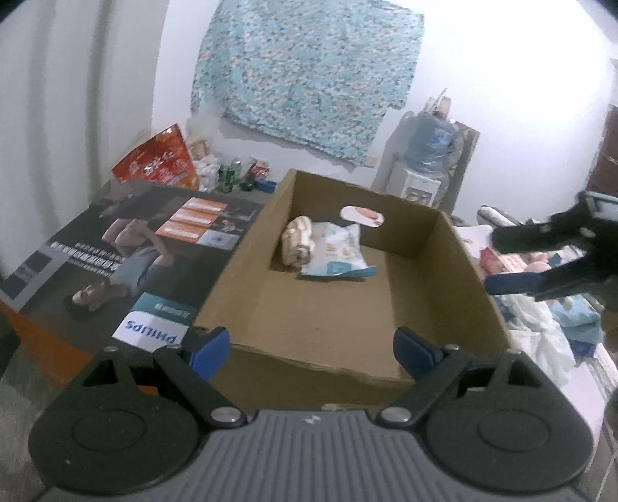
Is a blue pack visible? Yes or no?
yes
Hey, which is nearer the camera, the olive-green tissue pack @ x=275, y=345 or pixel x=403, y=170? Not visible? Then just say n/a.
n/a
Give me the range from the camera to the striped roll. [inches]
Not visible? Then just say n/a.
approx. 16.4 inches
